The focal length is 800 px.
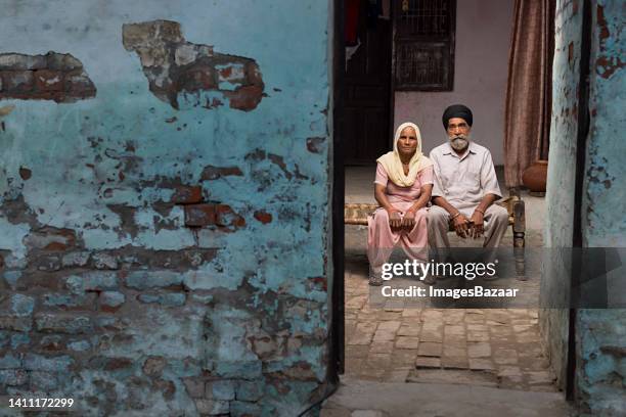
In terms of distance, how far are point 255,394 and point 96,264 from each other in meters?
0.92

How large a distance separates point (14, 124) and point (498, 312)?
335 centimetres

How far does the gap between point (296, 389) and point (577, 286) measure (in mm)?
1319

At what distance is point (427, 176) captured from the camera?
19.7ft

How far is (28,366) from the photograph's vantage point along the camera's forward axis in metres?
3.72

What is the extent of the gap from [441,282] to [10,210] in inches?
133

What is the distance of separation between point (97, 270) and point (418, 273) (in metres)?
3.12

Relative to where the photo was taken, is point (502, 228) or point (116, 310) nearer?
point (116, 310)

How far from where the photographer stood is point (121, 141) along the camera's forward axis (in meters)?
3.57

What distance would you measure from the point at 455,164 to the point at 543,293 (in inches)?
63.0

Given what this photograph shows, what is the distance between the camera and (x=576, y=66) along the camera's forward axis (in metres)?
3.49

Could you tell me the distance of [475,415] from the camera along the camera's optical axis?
3.47m

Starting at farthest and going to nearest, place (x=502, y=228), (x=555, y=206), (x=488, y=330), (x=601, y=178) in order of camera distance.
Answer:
(x=502, y=228)
(x=488, y=330)
(x=555, y=206)
(x=601, y=178)

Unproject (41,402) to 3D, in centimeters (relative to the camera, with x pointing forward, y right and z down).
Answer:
(373, -127, 90)

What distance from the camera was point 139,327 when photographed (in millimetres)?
3627

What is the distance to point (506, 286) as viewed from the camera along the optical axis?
5.93m

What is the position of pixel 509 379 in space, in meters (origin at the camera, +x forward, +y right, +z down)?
(4.10, 1.01, 0.88)

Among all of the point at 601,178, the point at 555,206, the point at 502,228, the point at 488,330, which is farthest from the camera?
the point at 502,228

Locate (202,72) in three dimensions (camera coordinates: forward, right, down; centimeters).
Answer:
(346, -48, -59)

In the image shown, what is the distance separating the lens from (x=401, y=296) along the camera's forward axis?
5.85 meters

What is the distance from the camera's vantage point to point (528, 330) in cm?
496

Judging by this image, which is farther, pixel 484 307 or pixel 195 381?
pixel 484 307

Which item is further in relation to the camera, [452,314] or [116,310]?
[452,314]
